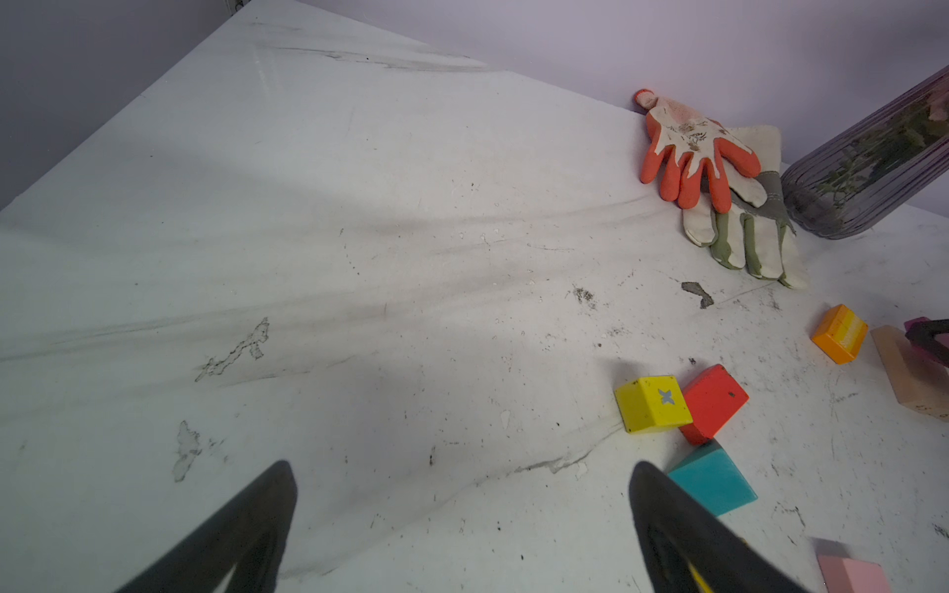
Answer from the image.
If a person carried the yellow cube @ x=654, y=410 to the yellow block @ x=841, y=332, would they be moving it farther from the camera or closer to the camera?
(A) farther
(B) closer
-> A
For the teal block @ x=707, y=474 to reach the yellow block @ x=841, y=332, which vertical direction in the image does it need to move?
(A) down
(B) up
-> B
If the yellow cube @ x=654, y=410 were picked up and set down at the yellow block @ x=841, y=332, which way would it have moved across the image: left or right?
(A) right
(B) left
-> A
